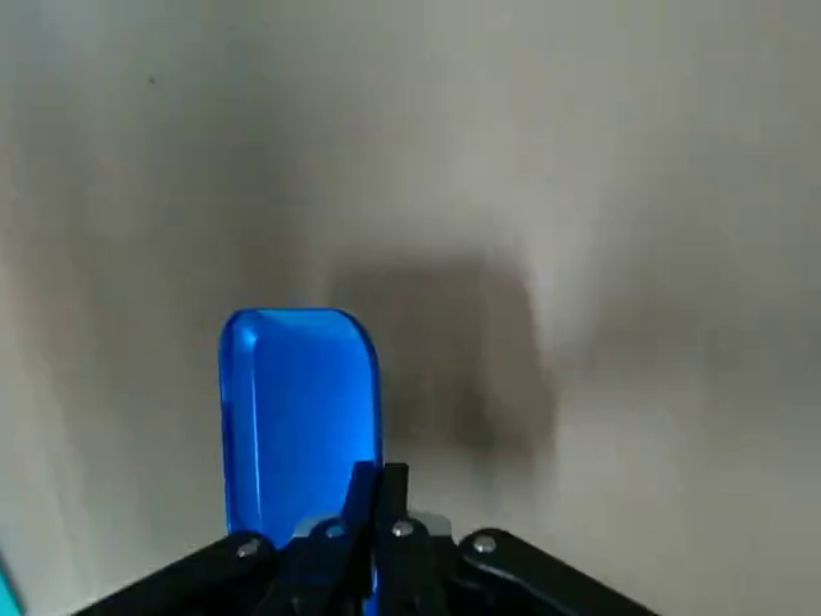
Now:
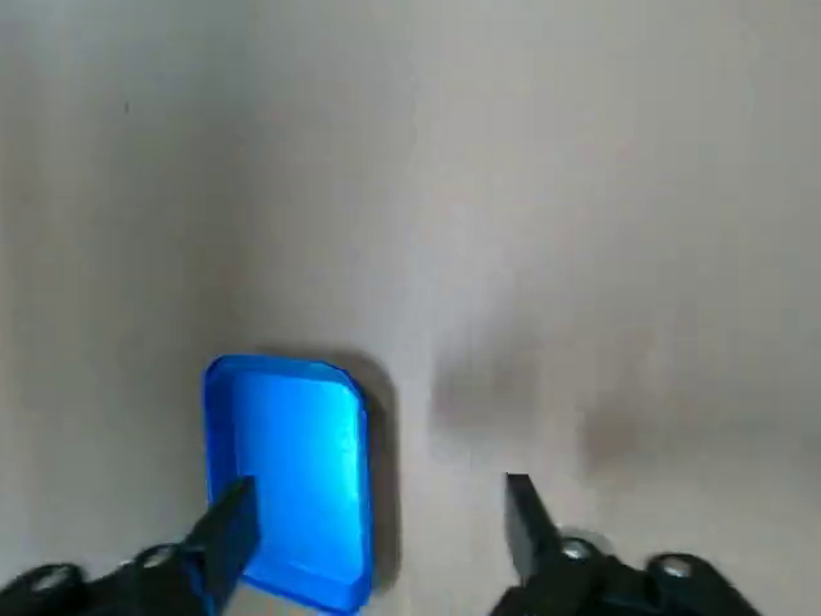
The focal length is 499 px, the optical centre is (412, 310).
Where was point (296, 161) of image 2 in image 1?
[325, 92]
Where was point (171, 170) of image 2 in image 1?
[208, 134]
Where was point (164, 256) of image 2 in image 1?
[216, 220]
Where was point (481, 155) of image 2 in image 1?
[512, 35]
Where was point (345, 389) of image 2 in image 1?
moved
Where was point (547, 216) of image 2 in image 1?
[592, 81]
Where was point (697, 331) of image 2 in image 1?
[782, 167]
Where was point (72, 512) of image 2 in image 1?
[177, 482]
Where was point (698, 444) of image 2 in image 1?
[799, 292]
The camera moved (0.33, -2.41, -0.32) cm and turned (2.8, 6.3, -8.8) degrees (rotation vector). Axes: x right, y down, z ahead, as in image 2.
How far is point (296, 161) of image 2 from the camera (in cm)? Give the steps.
Match in image 1: (325, 92)
Lens distortion: small
Without the rotation = (325, 92) rotated by (-2.8, -6.3, 8.8) degrees = (303, 101)
Disparity in y = 101 - 161 = -60 px
Pixels from centre = 101 - 310 = -209 px
Depth = (focal length · move down - pixels from centre · move ahead) / disparity = (499 · (-2.41) - (-209) · (-0.32)) / (-60) = (-1202.59 - 66.88) / (-60) = -1269.47 / (-60) = 21.2 cm
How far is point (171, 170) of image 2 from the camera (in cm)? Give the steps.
Match in image 1: (208, 134)
Lens distortion: small
Without the rotation = (208, 134) rotated by (-2.8, -6.3, 8.8) degrees = (174, 119)
Disparity in y = 119 - 170 = -51 px
Pixels from centre = 119 - 310 = -191 px
Depth = (focal length · move down - pixels from centre · move ahead) / disparity = (499 · (-2.41) - (-191) · (-0.32)) / (-51) = (-1202.59 - 61.12) / (-51) = -1263.71 / (-51) = 24.8 cm
